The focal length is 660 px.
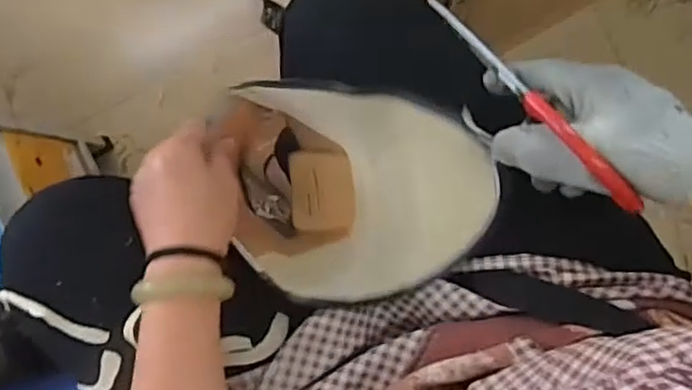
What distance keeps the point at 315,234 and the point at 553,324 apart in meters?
0.194

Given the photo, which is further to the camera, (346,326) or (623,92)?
(346,326)

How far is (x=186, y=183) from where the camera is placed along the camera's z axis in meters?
0.454

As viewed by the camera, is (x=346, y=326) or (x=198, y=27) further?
(x=198, y=27)

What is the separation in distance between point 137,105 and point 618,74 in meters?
0.939

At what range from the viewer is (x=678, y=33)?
3.610ft

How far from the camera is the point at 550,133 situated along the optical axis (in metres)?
0.406

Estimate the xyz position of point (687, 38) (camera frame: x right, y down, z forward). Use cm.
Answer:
(56.9, -26.1, 110.4)

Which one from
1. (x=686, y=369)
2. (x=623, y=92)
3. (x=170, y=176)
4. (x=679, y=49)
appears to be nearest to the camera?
(x=686, y=369)

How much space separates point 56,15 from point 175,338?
97.9 cm

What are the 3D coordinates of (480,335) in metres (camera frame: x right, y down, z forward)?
(0.090, 0.094, 0.443)

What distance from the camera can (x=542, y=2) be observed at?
0.829 m

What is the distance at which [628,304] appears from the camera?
0.436 m

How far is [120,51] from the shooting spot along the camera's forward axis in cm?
119.3

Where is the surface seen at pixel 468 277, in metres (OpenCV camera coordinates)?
(0.089, 0.059, 0.478)

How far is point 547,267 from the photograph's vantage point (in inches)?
18.17

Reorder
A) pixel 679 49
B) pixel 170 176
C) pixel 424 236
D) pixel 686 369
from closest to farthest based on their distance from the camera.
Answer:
pixel 686 369 → pixel 170 176 → pixel 424 236 → pixel 679 49

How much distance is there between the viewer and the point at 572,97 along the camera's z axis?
16.37 inches

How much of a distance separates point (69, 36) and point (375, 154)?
924mm

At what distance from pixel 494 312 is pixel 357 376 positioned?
0.104 m

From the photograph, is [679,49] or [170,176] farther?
[679,49]

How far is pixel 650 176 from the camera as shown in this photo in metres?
0.382

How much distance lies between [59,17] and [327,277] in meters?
0.952
